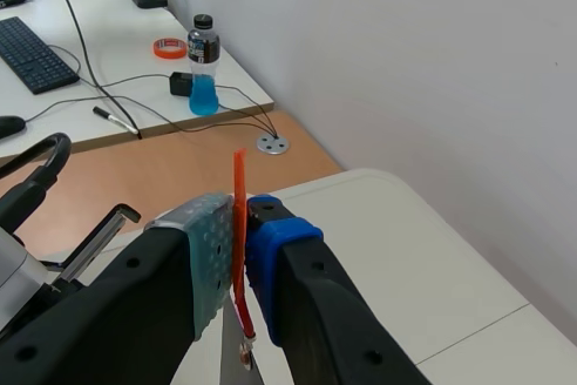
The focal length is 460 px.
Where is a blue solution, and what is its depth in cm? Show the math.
Location: (202, 103)
Endpoints: (204, 75), (204, 115)
Span in pixels = 115 - 75 = 40 px
True span ≈ 9.0 cm
Distance = focal length × true span / span in pixels = 460 × 9.0 / 40 = 103.5 cm
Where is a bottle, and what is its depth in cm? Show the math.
Location: (202, 39)
Endpoints: (203, 14), (203, 115)
Span in pixels = 115 - 14 = 101 px
True span ≈ 22.2 cm
Distance = focal length × true span / span in pixels = 460 × 22.2 / 101 = 101.1 cm
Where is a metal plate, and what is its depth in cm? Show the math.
Location: (267, 144)
Endpoints: (257, 141), (288, 148)
Span in pixels = √((288 - 257)² + (148 - 141)²) = 32 px
True span ≈ 7.0 cm
Distance = focal length × true span / span in pixels = 460 × 7.0 / 32 = 100.6 cm
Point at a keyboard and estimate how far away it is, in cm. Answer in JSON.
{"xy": [35, 63], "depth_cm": 111.7}
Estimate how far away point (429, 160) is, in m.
0.767
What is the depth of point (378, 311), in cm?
48.2
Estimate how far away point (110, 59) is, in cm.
119.9
